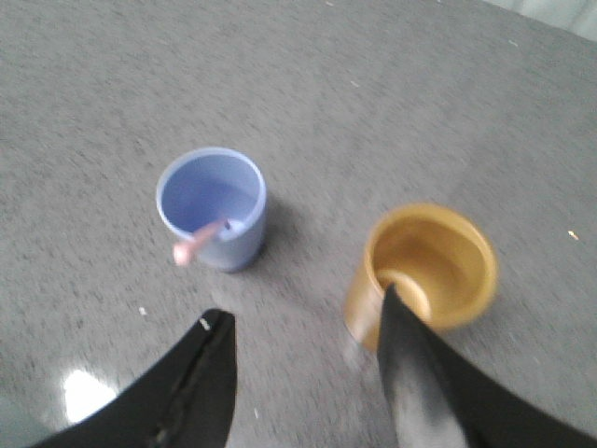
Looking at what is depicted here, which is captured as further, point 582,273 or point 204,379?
point 582,273

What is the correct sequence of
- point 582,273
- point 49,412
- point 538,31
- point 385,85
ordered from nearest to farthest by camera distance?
point 49,412 → point 582,273 → point 385,85 → point 538,31

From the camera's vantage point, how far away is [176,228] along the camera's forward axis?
32.1 cm

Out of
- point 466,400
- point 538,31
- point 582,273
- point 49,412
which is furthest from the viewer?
point 538,31

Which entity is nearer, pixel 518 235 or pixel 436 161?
pixel 518 235

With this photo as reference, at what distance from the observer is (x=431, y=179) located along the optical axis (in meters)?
0.47

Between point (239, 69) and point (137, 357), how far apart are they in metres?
0.33

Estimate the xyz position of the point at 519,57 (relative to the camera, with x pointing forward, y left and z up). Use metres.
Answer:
(0.538, -0.259, 0.181)

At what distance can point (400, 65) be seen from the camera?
0.53m

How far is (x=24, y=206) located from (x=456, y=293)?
0.40 metres

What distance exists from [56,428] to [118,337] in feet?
0.26

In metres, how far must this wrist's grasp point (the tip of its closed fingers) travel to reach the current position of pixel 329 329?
0.29

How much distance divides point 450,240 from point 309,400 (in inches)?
6.79

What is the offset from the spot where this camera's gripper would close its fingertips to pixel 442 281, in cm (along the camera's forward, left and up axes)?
(24.9, -11.4, -2.2)

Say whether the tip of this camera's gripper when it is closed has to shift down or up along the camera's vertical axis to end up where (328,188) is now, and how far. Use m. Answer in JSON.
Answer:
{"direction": "up", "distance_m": 0.057}

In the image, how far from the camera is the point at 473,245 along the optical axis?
0.30 m

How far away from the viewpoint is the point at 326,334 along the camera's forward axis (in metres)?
0.40

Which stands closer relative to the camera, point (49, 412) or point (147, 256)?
point (49, 412)

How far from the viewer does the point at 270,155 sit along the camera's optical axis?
0.48 meters

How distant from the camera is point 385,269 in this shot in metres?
0.40

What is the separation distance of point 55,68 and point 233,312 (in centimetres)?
35.4

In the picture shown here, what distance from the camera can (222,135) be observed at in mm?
487

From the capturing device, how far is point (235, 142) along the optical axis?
48.3cm

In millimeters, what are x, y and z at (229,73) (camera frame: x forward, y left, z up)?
(525, 75, 159)

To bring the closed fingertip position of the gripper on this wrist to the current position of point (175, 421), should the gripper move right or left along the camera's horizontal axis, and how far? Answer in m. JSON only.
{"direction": "left", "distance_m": 0.021}

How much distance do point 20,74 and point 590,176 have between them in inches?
24.51

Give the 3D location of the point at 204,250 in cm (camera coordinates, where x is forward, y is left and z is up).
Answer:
(34.2, 6.8, -2.8)
